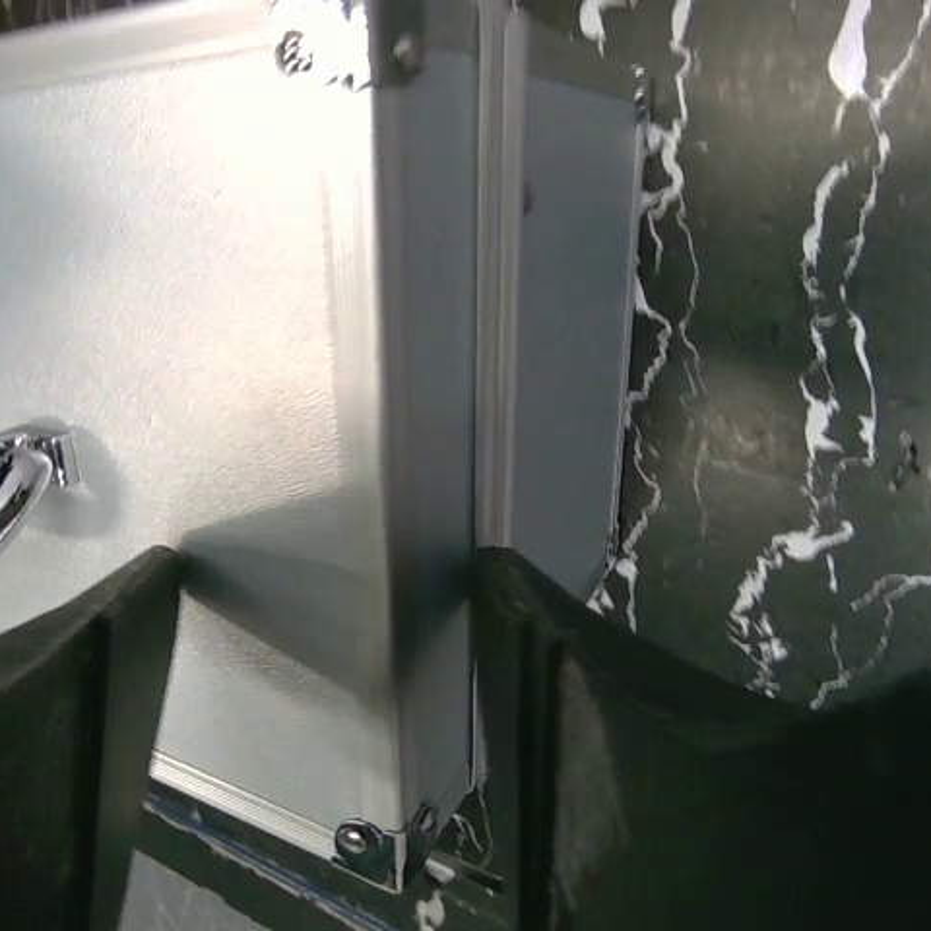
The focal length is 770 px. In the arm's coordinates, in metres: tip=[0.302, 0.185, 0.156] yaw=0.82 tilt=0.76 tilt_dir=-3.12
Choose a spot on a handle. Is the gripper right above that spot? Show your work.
Handle: at (39, 456)
Going straight down, the gripper lands at: (328, 558)
Error right in the image ≈ -0.057 m
Error up in the image ≈ 0.015 m
Image right, in the arm's axes = (cos(yaw), sin(yaw)) = (cos(0.82), sin(0.82)) = (0.682, 0.731)
Image up, in the arm's axes = (-sin(yaw), cos(yaw)) = (-0.731, 0.682)
Move = error right · image right + error up · image up = -0.057 · (0.682, 0.731) + 0.015 · (-0.731, 0.682) = (-0.050, -0.031) m
Target = tip + move = (0.302, 0.185) + (-0.050, -0.031) = (0.252, 0.154) m
Distance to move = √((-0.050)² + (-0.031)²) = 0.059 m
Lined up (within 0.02 m)? 0.059 ≥ 0.02, so no
